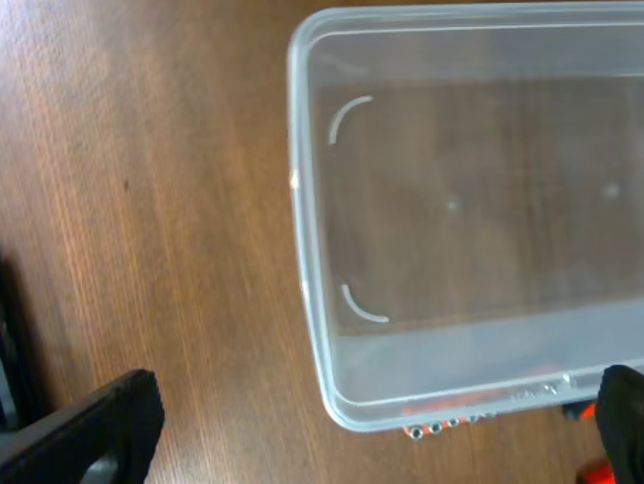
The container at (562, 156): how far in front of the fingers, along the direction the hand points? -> Counting only the direction the gripper points, the container at (562, 156) is ahead of the jaw tips by 9.5 inches.
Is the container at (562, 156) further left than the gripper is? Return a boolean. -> False
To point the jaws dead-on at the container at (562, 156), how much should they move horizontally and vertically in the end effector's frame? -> The alignment correction needed for the container at (562, 156) in the end effector's frame is 4.9 inches to the right and 0.9 inches down.
